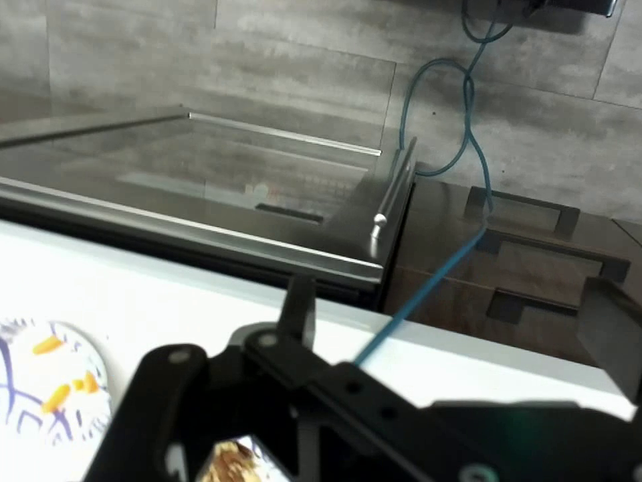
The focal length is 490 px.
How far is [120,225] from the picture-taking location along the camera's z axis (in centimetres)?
50.3

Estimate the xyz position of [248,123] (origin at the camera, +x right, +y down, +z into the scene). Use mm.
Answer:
(-167, -272, 1152)

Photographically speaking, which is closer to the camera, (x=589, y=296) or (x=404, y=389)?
(x=589, y=296)

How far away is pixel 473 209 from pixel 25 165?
71.8cm

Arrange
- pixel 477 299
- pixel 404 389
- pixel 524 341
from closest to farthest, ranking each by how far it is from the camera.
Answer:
pixel 404 389, pixel 524 341, pixel 477 299

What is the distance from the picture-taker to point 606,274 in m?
0.708

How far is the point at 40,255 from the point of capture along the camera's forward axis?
48.2cm

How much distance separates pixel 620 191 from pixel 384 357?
98.2 centimetres

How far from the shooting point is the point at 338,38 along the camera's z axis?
1.168 metres

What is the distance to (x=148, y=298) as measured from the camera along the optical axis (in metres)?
0.473

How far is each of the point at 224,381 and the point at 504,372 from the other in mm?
365

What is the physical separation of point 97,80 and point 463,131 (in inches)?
38.08

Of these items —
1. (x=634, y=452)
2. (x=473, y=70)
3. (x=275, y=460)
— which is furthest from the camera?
(x=473, y=70)

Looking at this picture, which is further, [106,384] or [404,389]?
[106,384]

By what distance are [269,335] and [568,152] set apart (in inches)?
47.11

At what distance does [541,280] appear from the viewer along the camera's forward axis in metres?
0.615

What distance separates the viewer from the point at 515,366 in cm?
42.0

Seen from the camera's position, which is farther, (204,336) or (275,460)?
(204,336)

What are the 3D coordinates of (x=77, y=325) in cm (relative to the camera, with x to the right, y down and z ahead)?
(-23.6, 8.2, 49.4)

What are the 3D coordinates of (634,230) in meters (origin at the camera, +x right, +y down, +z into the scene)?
(0.704, -0.023, 1.059)

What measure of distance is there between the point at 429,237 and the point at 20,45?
1.274 metres

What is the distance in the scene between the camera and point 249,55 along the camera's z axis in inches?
48.42

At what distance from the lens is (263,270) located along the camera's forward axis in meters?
0.487
